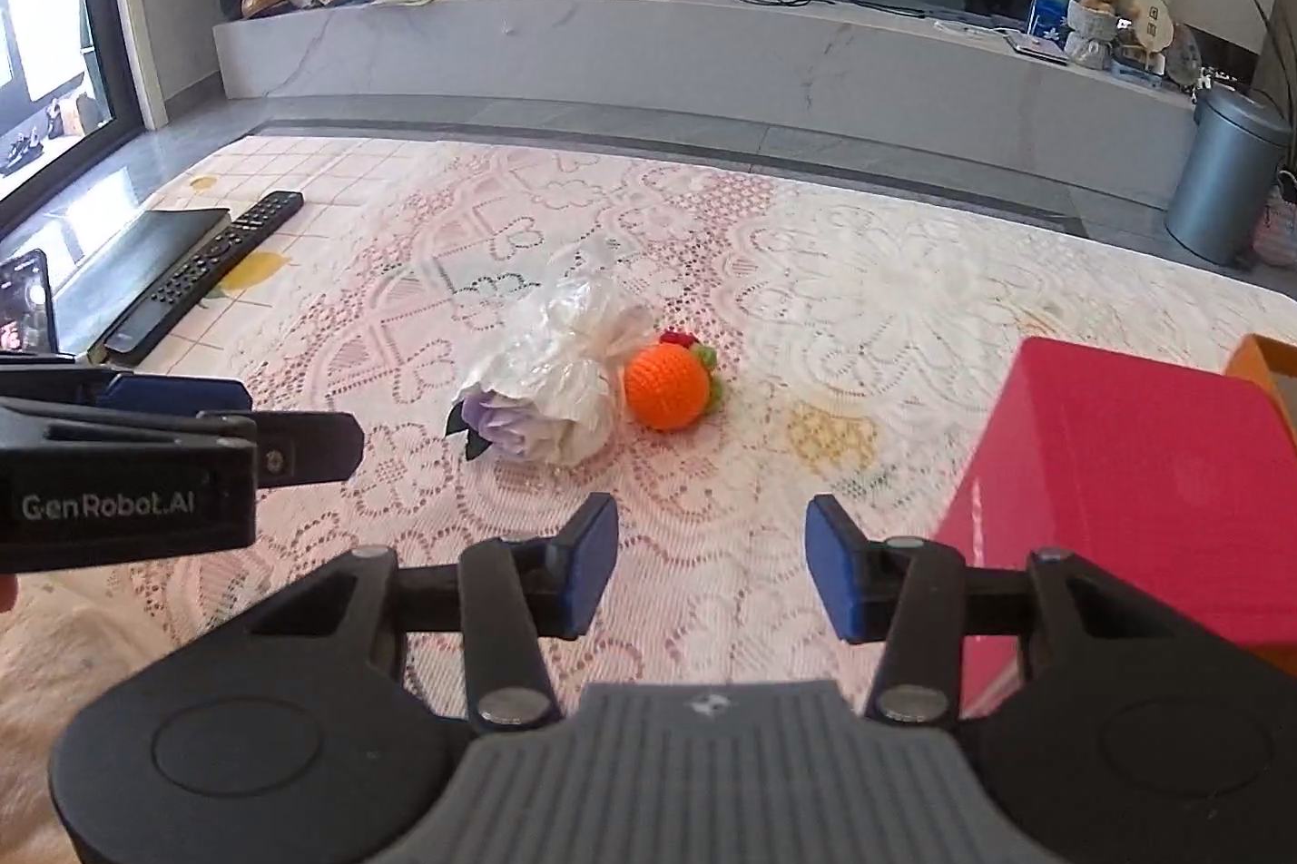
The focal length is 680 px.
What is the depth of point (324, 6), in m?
1.674
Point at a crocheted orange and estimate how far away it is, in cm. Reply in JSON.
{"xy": [668, 387], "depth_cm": 31.7}
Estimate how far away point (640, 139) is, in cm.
157.9
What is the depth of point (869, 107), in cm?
157.7
